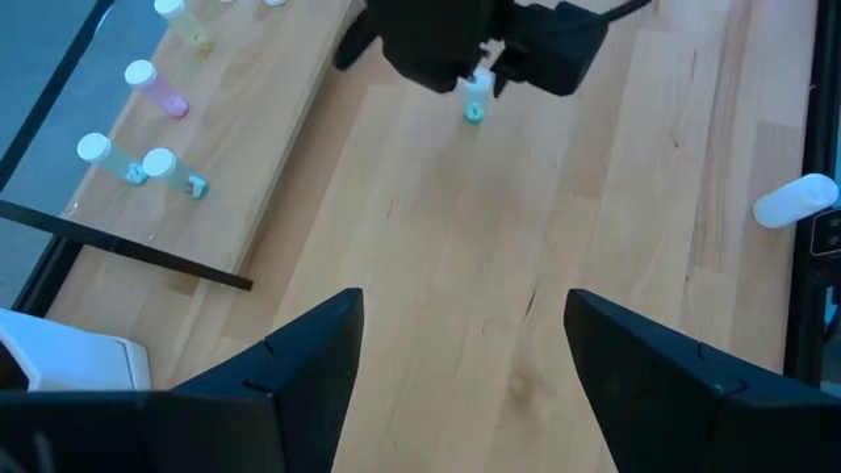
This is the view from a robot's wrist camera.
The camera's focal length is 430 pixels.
To reach the white bottle @ column 795, row 201, the hand has to go right.
In the gripper's forward direction, the gap from the tips to the white bottle @ column 795, row 201 measures 270 mm.
